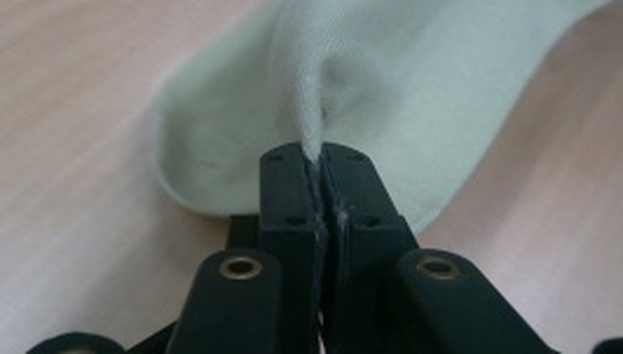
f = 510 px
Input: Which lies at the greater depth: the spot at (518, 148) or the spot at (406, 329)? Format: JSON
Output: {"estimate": "spot at (518, 148)"}
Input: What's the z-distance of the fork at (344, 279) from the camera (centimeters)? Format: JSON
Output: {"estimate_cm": null}
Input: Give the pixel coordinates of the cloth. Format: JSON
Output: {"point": [420, 41]}
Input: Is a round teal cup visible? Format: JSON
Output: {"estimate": false}
